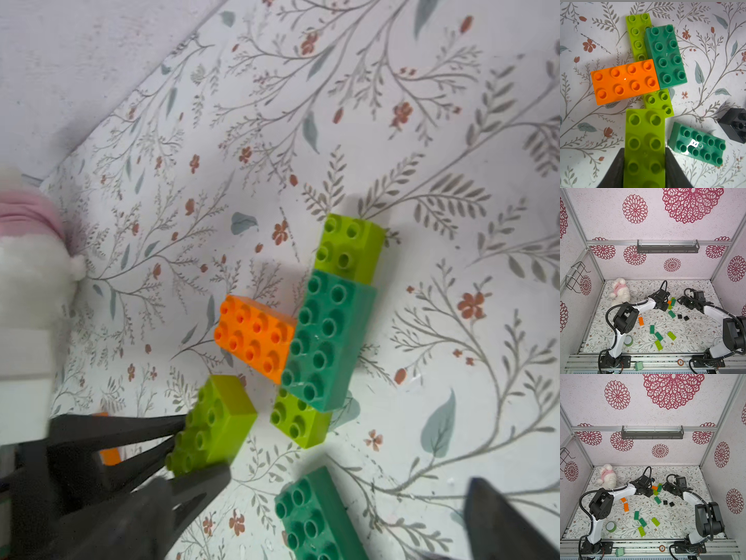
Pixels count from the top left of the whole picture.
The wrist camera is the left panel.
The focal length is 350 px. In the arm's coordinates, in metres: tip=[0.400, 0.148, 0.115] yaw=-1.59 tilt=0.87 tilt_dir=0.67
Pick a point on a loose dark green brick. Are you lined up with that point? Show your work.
Loose dark green brick: at (326, 545)
Going straight down, the gripper lands at: (443, 440)
Error right in the image ~ -0.061 m
Error up in the image ~ -0.057 m
Image right, in the arm's axes = (cos(yaw), sin(yaw)) = (cos(-1.59), sin(-1.59)) = (-0.019, -1.000)
Image up, in the arm's axes = (-sin(yaw), cos(yaw)) = (1.000, -0.019)
Move = error right * image right + error up * image up = -0.061 * (-0.019, -1.000) + (-0.057) * (1.000, -0.019) = (-0.056, 0.062) m
New position = tip + move = (0.400, 0.148) + (-0.056, 0.062) = (0.344, 0.210) m
Distance to move = sqrt((-0.056)**2 + 0.062**2) = 0.084 m
Lined up (within 0.02 m)? 0.084 >= 0.02, so no
